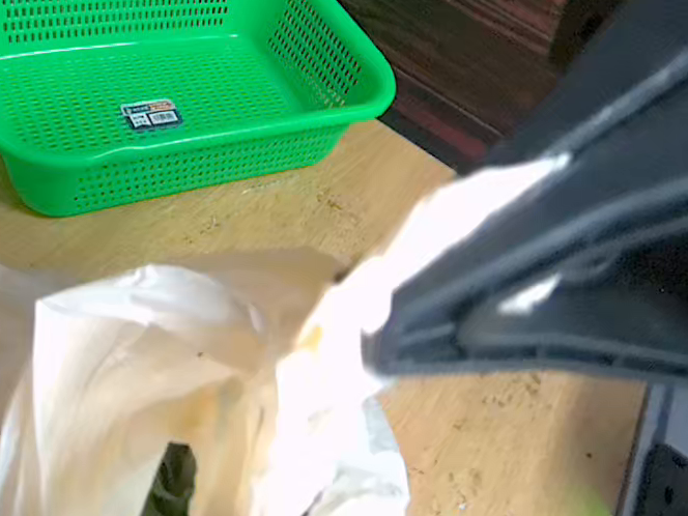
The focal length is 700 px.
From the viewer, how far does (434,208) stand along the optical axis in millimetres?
99

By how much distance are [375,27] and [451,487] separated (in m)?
0.445

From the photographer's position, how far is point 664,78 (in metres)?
0.106

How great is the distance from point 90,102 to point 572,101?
22.55 inches

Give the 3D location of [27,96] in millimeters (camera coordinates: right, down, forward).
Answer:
(-283, -135, 578)

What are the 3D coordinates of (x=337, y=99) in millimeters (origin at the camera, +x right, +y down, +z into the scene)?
(-9, -146, 678)

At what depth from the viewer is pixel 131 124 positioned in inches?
23.80

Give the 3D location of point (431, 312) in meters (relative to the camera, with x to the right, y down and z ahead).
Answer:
(0.011, 0.006, 0.099)

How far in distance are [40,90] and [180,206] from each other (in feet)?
0.556

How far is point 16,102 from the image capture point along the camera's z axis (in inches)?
22.36

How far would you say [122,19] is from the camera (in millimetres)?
651

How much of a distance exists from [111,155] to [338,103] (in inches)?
10.72

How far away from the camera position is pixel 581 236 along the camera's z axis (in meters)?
0.101

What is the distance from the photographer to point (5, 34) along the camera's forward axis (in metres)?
0.585

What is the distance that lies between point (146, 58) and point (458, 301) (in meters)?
0.636

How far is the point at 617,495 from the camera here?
58.1 cm

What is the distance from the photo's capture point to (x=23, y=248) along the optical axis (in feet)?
1.631
